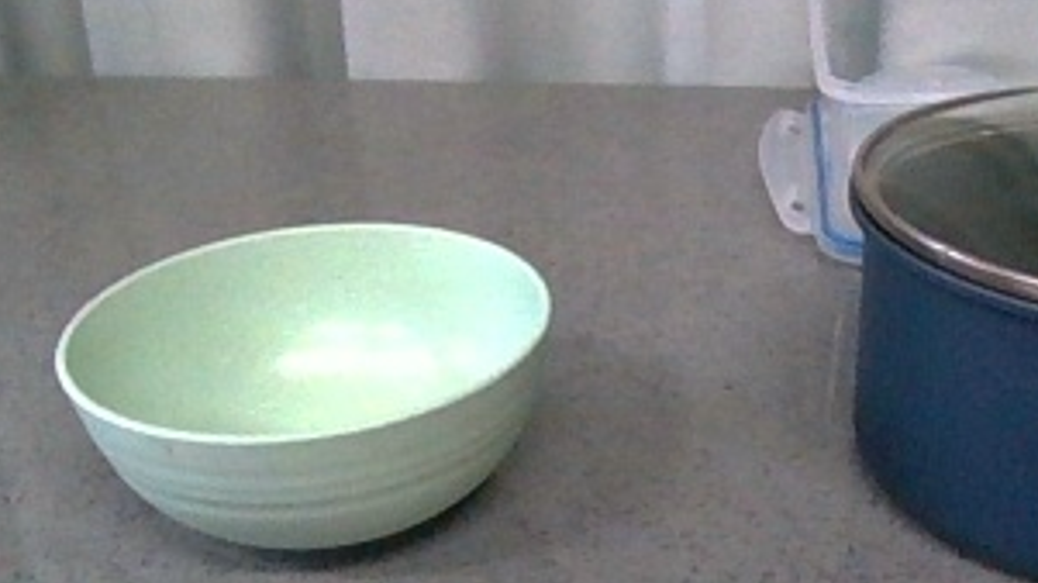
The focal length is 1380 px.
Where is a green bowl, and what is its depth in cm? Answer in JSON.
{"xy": [308, 384], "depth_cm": 43.9}
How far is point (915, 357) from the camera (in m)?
0.370
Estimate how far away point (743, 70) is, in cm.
76.9
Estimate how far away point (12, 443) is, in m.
0.437
